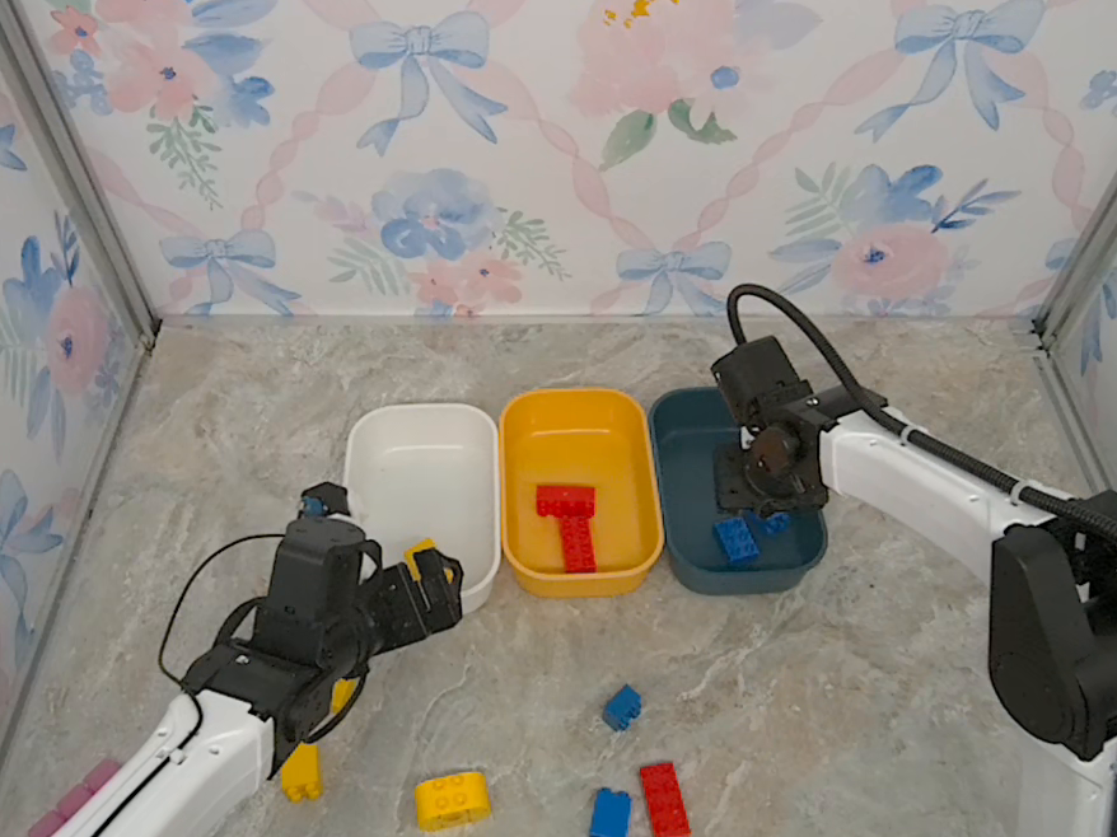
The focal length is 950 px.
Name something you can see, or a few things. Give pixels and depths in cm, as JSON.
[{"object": "red lego brick", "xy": [552, 500], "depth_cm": 102.2}, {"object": "blue lego brick", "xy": [610, 823], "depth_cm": 83.6}, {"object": "small blue lego brick", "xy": [626, 704], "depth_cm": 89.0}, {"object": "large yellow lego brick", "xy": [458, 799], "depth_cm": 82.1}]
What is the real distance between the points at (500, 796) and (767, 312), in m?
0.715
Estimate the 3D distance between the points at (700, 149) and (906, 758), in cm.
66.8
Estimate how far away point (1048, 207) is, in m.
1.130
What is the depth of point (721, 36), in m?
0.971
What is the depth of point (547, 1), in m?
0.945
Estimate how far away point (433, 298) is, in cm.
124.3
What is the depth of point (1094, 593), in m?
0.590
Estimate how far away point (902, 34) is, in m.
0.973
